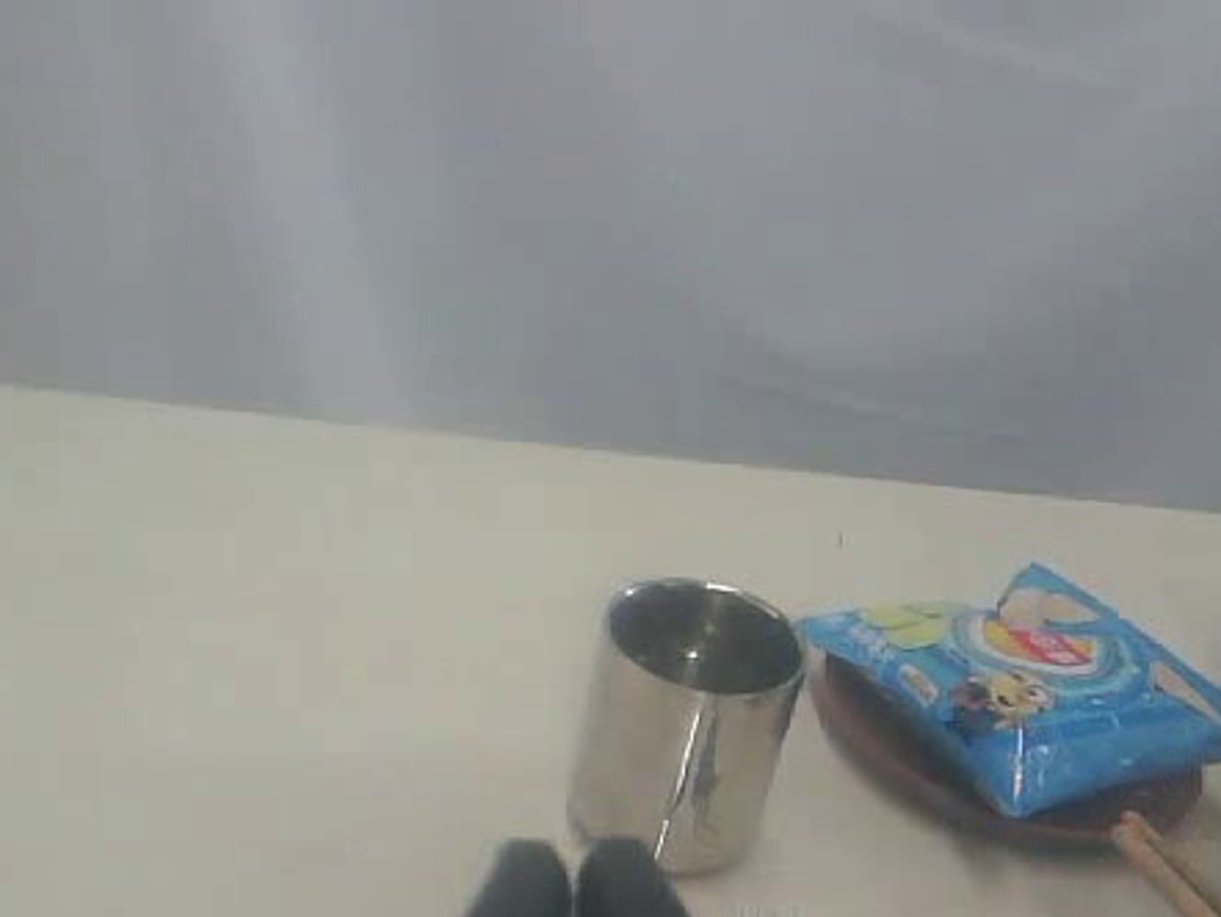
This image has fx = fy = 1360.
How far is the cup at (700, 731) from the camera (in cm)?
44.4
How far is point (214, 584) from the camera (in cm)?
57.8
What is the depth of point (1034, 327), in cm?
112.2
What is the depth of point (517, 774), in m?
0.50
